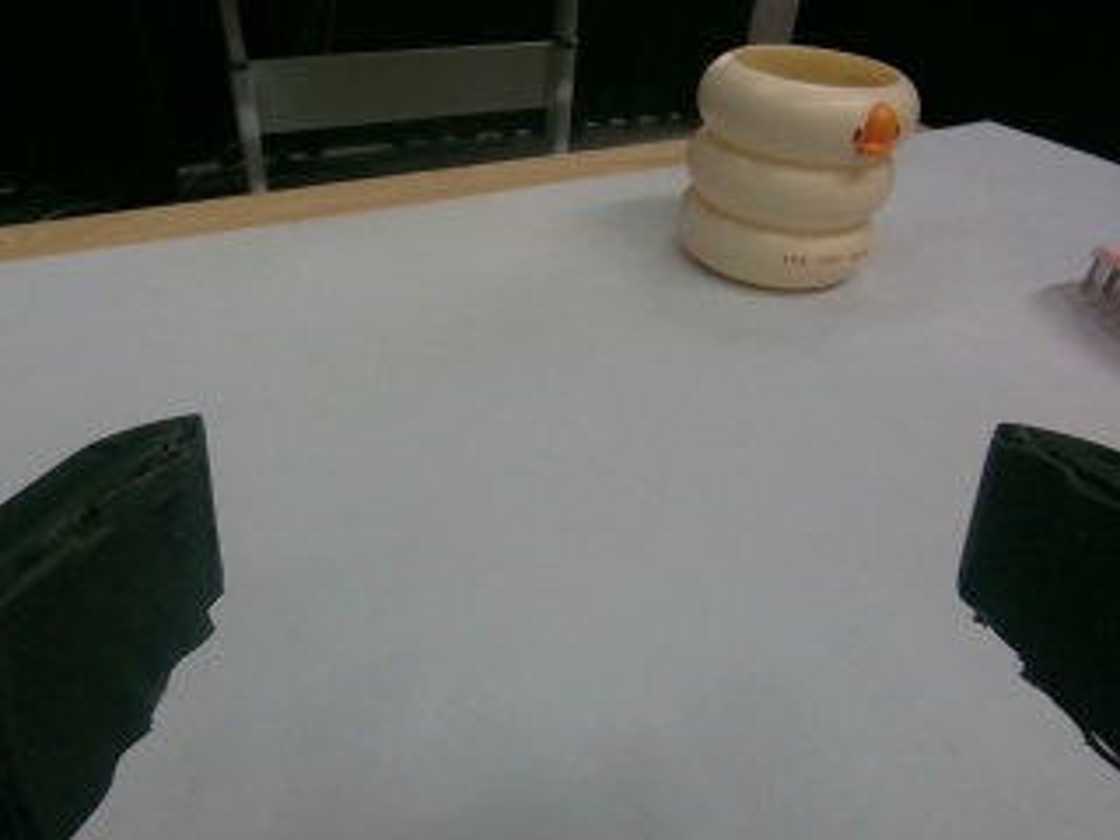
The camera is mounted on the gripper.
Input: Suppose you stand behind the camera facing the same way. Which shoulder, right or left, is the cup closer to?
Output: Right
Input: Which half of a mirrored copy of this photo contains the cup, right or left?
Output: Left
